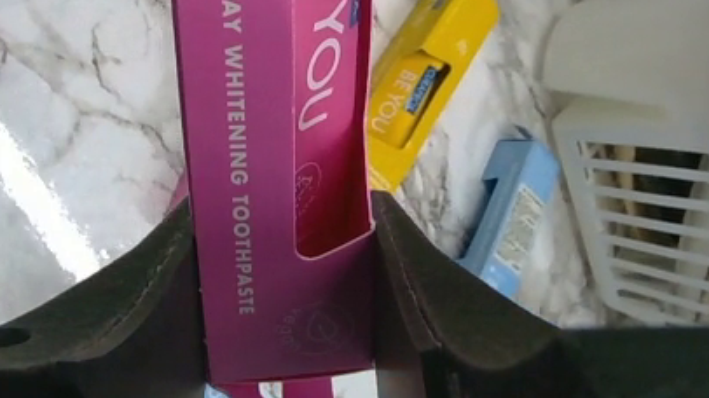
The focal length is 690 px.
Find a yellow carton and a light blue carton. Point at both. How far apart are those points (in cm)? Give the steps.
Yellow carton: pixel (423, 67), depth ≈ 39.8 cm
Light blue carton: pixel (519, 177), depth ≈ 45.7 cm
Gap in the image plane ≈ 10.1 cm
Depth gap = 45.7 − 39.8 = 5.9 cm
Distance = √(gap in the image plane² + depth gap²) = √(10.1² + 5.9²) = 11.7 cm
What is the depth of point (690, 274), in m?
0.488
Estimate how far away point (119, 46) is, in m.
0.314
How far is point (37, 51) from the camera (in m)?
0.291
